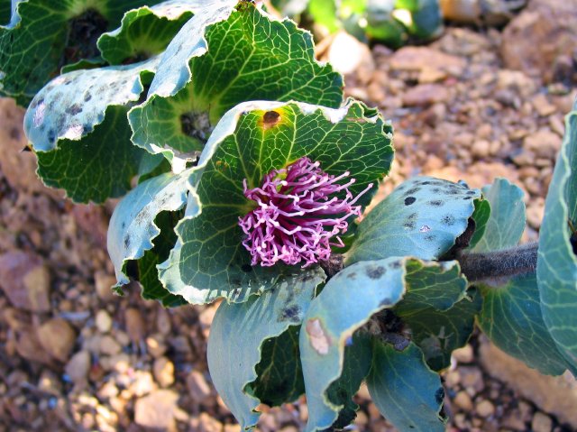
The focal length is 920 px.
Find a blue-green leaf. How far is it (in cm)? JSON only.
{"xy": [415, 221], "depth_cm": 26.7}
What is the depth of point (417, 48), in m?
0.49
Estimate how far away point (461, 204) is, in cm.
26.5
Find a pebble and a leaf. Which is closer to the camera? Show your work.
Pebble: pixel (57, 338), depth ≈ 40.8 cm
Leaf: pixel (251, 160), depth ≈ 27.1 cm
Comparison: 27.1 < 40.8
Closer to the camera: leaf
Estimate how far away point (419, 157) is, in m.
0.42
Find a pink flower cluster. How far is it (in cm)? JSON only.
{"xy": [297, 215], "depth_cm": 27.4}
